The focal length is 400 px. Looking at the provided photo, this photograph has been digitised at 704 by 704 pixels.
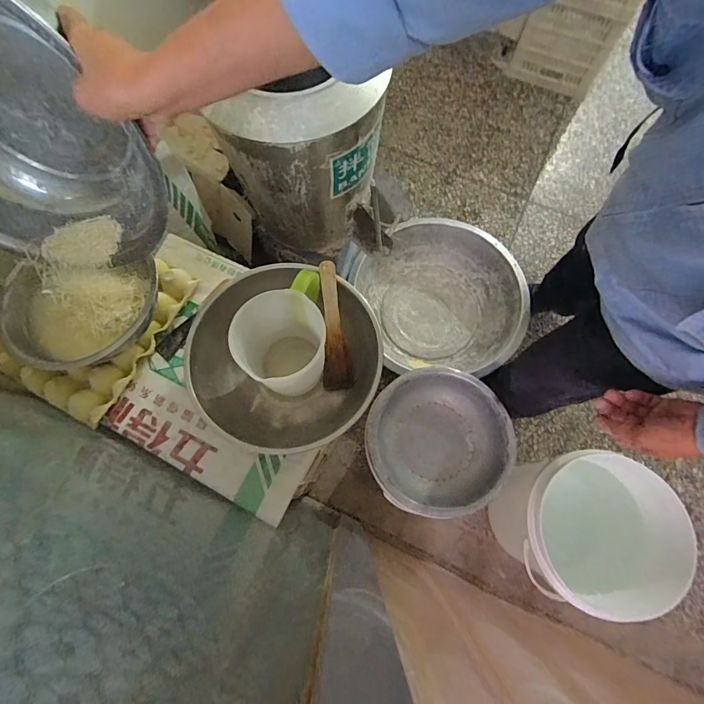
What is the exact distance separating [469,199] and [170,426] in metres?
1.267

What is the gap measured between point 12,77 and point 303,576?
677 millimetres

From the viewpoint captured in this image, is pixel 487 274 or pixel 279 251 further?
pixel 487 274

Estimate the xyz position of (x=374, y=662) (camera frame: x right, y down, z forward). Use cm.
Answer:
(3.9, 53.1, 69.7)

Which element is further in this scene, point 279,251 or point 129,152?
point 279,251

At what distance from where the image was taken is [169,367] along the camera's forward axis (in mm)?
678

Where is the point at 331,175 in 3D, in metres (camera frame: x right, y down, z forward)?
(-0.039, -0.335, 0.756)

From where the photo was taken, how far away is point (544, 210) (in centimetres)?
142.4

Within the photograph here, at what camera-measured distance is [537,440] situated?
1.185m

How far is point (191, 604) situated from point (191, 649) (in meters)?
0.062

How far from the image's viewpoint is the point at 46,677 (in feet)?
0.684

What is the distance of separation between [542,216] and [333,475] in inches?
44.54

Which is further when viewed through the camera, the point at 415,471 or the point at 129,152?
the point at 415,471

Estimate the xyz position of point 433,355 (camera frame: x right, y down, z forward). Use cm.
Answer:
(25.5, 0.8, 126.7)

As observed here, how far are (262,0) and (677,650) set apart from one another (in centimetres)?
148.8

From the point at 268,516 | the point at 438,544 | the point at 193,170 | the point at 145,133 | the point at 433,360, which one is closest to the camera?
the point at 145,133

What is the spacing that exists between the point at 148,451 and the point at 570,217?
1481mm

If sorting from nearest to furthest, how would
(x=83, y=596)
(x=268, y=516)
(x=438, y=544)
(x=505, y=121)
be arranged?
(x=83, y=596) < (x=268, y=516) < (x=438, y=544) < (x=505, y=121)

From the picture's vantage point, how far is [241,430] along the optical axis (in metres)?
0.592

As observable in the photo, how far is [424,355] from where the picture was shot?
1.265m

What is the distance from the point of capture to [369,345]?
658 mm

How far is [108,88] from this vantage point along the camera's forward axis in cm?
32.9

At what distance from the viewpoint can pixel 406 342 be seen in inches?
50.36
